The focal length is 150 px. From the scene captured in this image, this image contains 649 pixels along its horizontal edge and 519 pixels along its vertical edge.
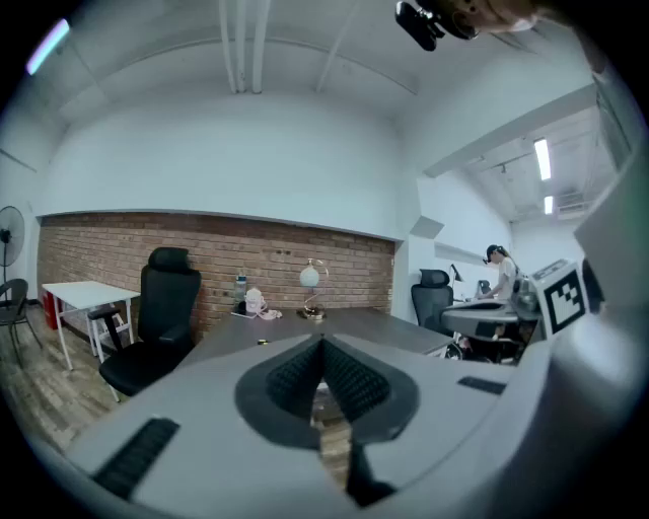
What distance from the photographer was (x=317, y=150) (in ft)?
3.80

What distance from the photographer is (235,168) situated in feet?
3.11

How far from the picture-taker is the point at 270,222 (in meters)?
1.14

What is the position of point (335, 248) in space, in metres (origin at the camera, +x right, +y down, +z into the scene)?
(0.104, -0.086, 1.294)

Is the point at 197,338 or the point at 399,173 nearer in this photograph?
the point at 197,338

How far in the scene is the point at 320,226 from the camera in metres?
1.17

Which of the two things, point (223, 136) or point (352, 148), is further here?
point (352, 148)

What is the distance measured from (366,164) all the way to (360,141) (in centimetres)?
29.6

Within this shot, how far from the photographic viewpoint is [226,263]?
1.03m

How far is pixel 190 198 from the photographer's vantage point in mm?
840

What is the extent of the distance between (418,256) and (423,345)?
984 millimetres

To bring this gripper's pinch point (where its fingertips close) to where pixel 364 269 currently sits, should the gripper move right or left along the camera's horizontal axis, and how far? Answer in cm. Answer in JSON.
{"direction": "right", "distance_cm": 37.4}

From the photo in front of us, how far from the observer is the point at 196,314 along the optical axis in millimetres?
923

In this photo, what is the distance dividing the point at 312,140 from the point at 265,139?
1.345 ft

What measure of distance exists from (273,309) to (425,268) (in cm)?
145.6

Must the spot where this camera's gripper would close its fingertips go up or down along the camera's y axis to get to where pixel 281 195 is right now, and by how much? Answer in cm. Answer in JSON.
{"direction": "up", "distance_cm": 52.0}

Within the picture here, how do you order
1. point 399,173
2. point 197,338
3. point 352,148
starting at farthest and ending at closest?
1. point 399,173
2. point 352,148
3. point 197,338

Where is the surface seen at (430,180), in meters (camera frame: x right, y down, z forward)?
(1.110, -0.808, 1.287)

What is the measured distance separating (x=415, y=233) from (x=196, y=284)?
1.86 metres

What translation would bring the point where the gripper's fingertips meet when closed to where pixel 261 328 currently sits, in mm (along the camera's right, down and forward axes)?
(-326, 309, 607)

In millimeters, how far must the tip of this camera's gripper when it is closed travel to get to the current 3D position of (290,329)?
734

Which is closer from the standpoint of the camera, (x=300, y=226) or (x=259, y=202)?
(x=259, y=202)

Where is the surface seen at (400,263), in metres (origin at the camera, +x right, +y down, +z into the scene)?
(0.756, 0.041, 1.404)

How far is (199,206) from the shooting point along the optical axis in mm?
862

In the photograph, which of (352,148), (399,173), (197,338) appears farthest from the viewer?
(399,173)

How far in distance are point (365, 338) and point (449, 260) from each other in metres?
1.96

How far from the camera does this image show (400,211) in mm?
1385
